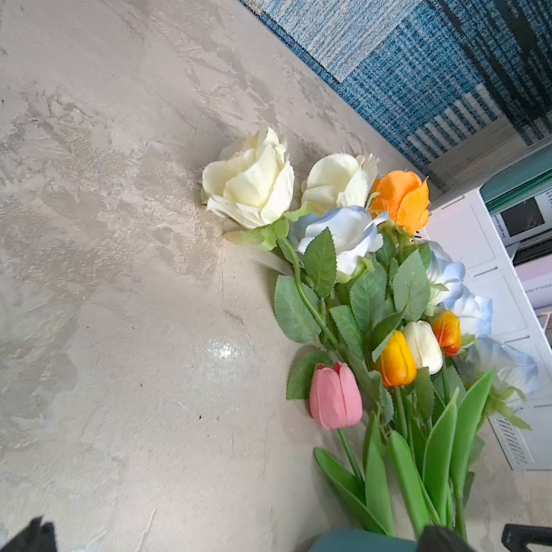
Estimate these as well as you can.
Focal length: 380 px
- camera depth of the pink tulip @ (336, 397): 0.269 meters
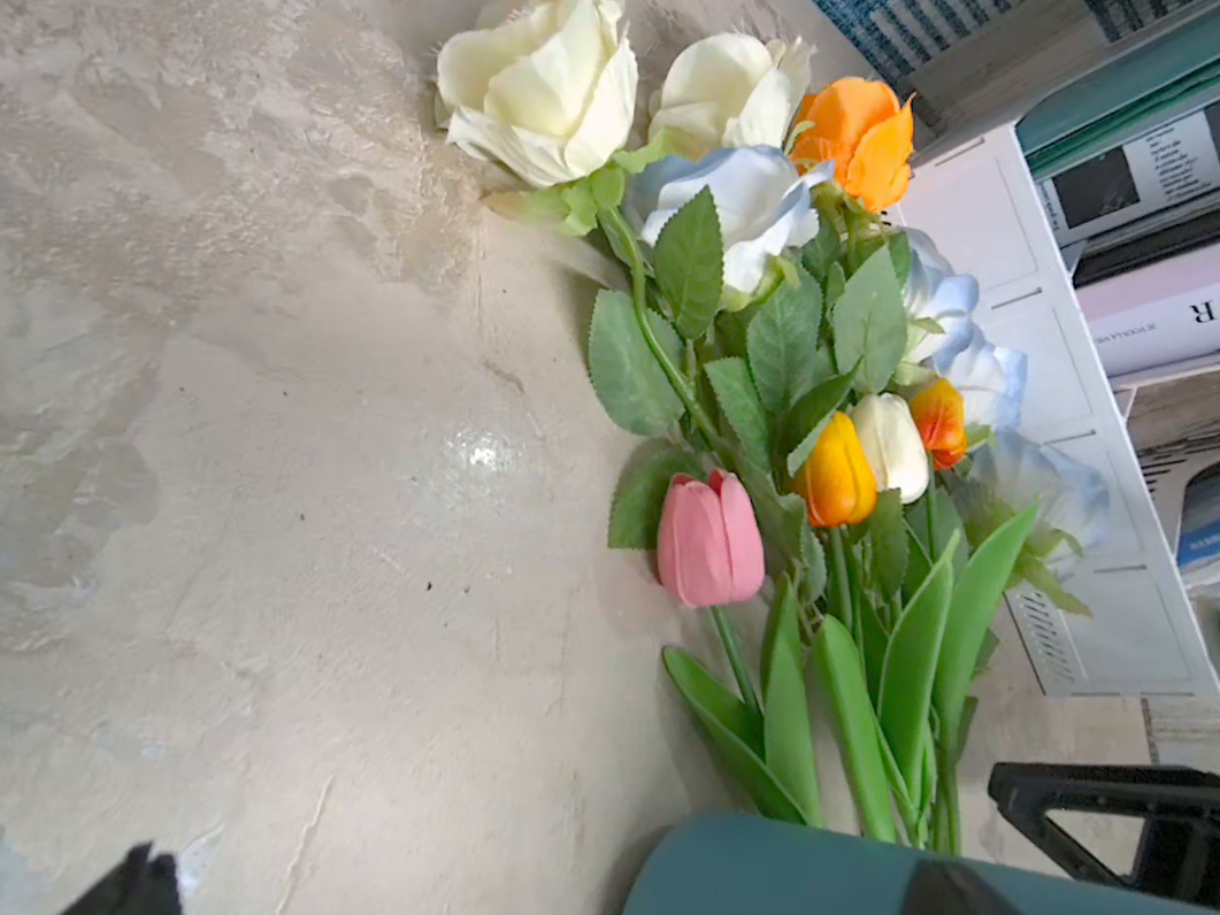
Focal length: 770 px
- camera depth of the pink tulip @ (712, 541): 0.262 meters
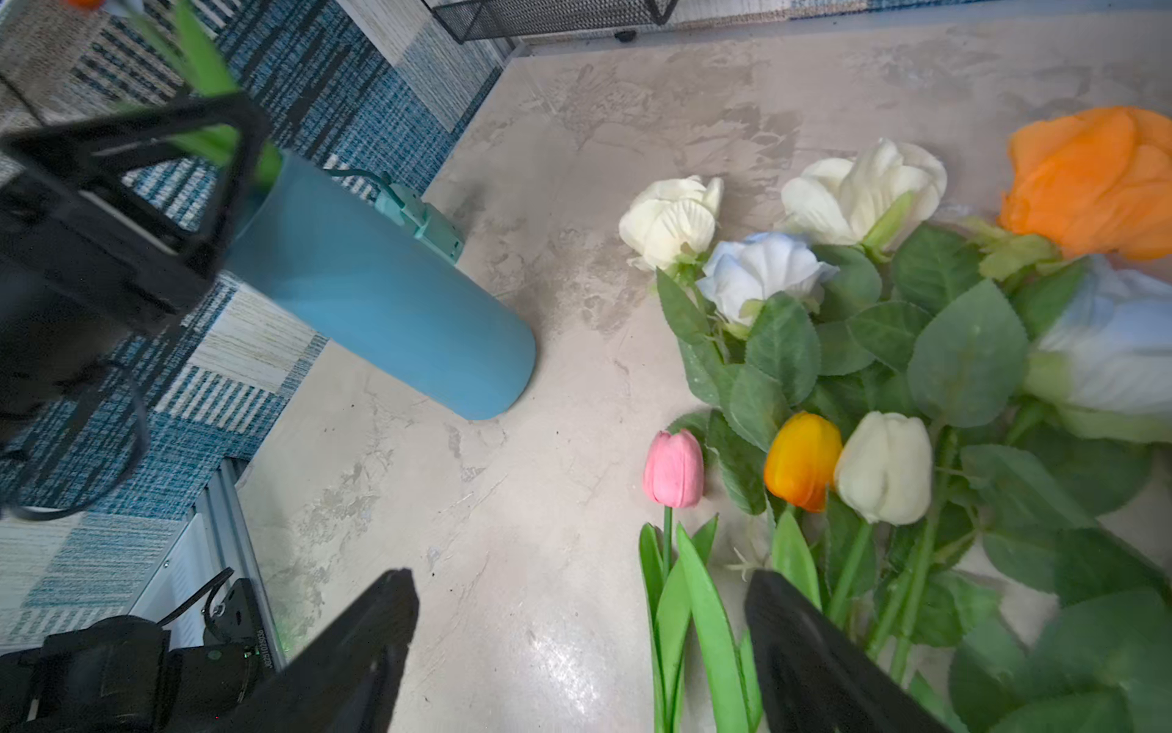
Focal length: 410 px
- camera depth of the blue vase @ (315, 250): 0.226 meters
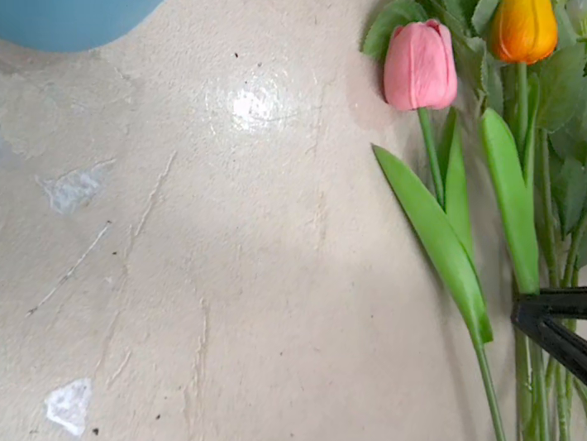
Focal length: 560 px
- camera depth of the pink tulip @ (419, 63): 0.274 meters
